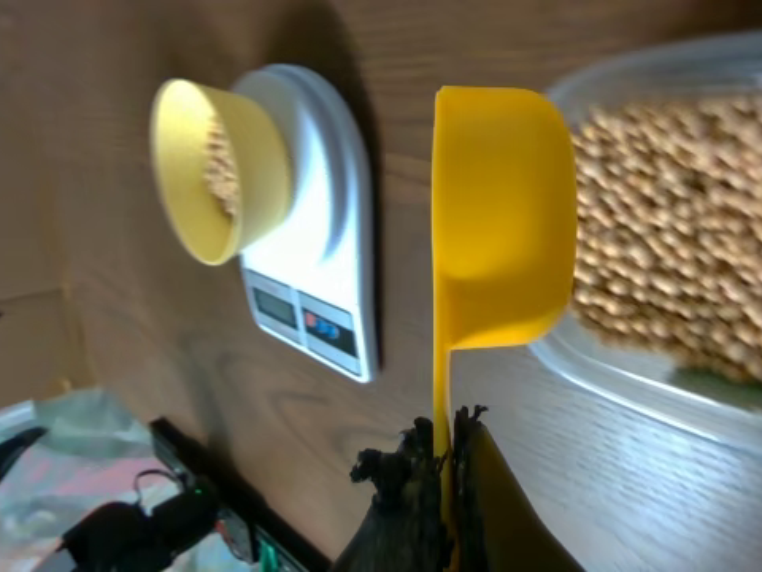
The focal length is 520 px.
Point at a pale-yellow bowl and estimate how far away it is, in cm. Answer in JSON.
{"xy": [202, 216], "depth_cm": 38.2}
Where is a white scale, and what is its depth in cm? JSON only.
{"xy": [307, 264], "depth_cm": 36.7}
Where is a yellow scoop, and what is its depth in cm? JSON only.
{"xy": [505, 183], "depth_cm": 10.8}
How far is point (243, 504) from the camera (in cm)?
61.6
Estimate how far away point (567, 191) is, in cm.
11.1
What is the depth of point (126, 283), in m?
0.739
